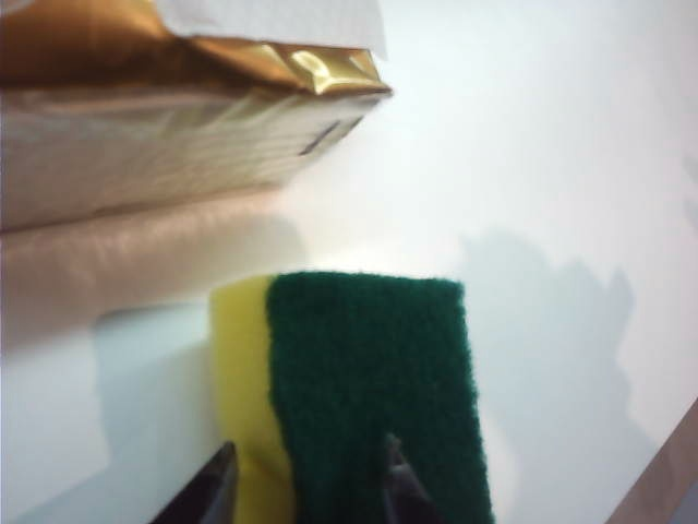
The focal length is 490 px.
> How far forward, along the gripper's axis, is the gold tissue pack near (129, 115) from the tips of the jaws (mm)?
15mm
> Does the sponge near (333, 360) lie closer than 30mm to the tips of the claw? (yes/no)
yes
> Am I supposed to move up or down in my camera frame to point at the gold tissue pack near (129, 115)?
up
> side-to-side offset of the gold tissue pack near (129, 115) from fingertips
I need it in mm.
left by 27mm
